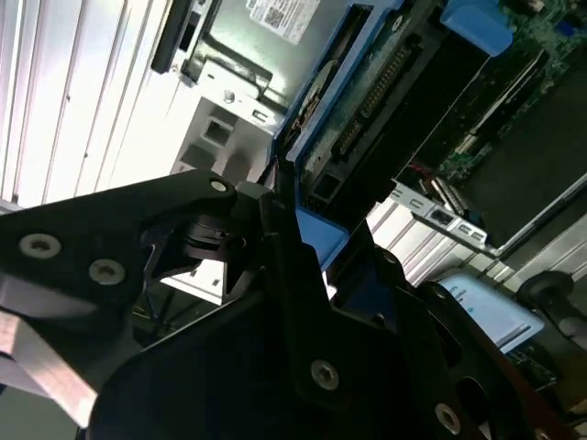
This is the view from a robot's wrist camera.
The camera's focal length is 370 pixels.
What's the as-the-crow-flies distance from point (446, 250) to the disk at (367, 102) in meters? 0.493 meters
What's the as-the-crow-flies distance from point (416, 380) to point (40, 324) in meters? 0.070 meters
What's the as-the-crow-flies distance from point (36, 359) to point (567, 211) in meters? 0.370 meters
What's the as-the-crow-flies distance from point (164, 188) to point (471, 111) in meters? 0.361 meters
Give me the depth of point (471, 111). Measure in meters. 0.366 meters
